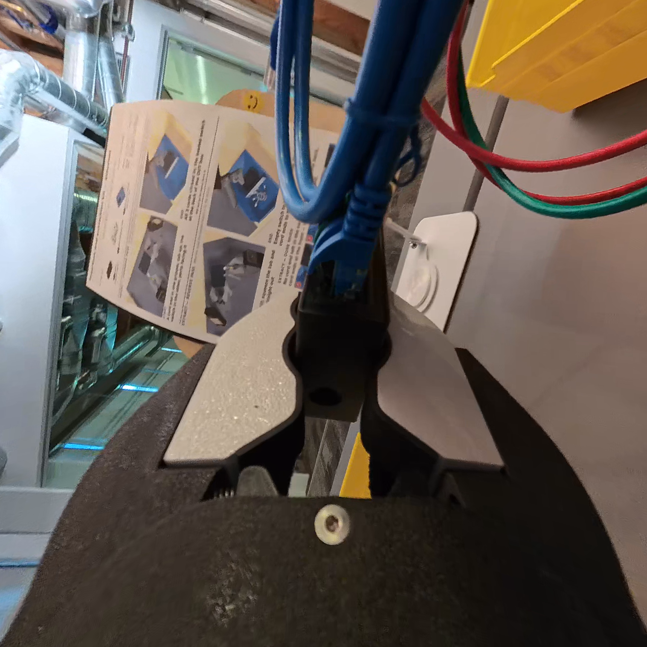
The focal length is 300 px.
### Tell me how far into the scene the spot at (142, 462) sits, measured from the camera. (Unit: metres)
0.065 metres

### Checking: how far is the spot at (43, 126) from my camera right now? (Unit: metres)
2.114 metres

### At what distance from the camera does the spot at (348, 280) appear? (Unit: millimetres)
79 millimetres

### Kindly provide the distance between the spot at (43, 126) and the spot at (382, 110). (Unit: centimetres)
309.9 centimetres

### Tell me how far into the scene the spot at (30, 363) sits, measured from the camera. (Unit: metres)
2.506 metres

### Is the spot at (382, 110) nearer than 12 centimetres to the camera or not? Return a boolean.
true

